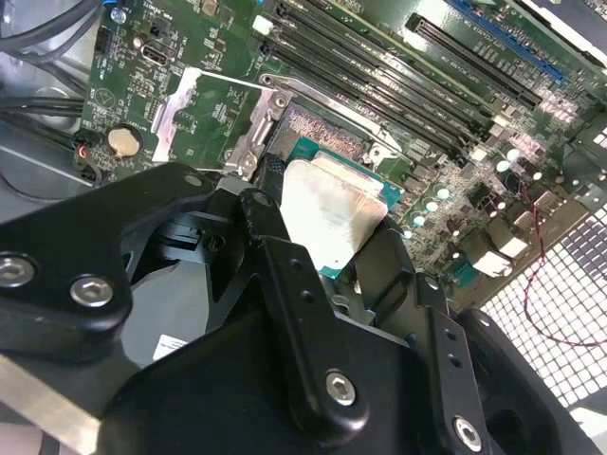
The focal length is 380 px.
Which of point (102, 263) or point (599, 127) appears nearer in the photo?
point (102, 263)

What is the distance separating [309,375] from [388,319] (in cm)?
6.2

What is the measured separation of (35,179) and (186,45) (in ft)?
0.437

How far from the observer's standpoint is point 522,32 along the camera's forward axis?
169 mm

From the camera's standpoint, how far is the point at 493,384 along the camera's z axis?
9.9cm

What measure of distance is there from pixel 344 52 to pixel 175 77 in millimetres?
102

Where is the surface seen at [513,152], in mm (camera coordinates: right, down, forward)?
(136, -47, 240)

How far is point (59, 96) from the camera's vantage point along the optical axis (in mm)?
252

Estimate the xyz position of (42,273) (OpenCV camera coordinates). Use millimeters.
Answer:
(-41, 7, 58)

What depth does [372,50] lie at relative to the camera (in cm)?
21.4

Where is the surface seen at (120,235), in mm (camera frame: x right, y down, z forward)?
(-36, 2, 74)

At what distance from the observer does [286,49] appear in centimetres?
21.4

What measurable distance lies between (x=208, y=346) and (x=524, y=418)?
0.078 metres

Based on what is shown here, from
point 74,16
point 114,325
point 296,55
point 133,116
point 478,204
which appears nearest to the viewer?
point 114,325

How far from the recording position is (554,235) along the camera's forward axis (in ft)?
0.817

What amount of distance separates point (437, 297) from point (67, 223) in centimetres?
9.8

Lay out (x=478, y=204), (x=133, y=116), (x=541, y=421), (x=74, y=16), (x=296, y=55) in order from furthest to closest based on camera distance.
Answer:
(x=478, y=204)
(x=133, y=116)
(x=296, y=55)
(x=74, y=16)
(x=541, y=421)

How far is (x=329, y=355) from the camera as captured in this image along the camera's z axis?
6.6 cm

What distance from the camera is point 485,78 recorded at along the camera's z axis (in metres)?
0.219

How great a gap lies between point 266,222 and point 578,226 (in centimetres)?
23.1

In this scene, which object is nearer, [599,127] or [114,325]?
[114,325]

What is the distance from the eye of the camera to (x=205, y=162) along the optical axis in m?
0.260

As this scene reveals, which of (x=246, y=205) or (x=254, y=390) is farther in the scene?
(x=246, y=205)
